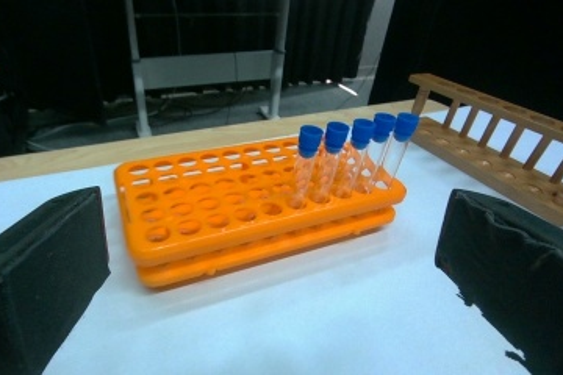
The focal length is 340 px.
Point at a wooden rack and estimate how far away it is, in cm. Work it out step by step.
Pixel: (535, 189)
Opposite edges: (479, 178), (507, 101)
Size in pixels = sqrt((507 - 479)**2 + (178 - 101)**2) = 82 px
Actual size ~ 9.1 cm
Distance = focal length * actual size / size in pixels = 340 * 9.1 / 82 = 37.7 cm
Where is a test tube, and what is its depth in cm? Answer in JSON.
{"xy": [337, 132], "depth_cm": 24.1}
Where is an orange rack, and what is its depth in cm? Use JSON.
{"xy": [210, 222], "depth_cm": 26.0}
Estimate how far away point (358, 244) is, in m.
0.31
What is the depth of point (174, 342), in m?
0.23
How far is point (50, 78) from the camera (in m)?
1.66
